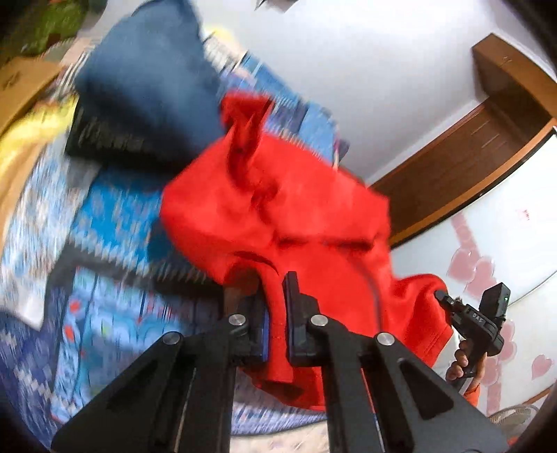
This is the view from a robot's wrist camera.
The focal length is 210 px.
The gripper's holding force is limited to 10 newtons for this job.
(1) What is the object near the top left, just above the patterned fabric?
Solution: It is a dark blue padded item that looks like a pillow.
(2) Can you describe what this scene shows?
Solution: A piece of red clothing or cloth is spread over a blue and white patterned surface, with a dark blue padded item nearby. Black gripper parts come in from the bottom edge, and another black gripper is at the right by the red fabric. A brown wooden-looking object and pale surfaces are in the background.
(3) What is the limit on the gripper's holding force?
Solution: The holding force is limited to 10 newtons.
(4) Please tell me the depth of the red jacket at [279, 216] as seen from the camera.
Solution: 12.1 inches
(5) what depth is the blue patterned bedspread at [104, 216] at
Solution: 8.1 inches
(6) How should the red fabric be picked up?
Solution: Pinch an edge and lift gently.
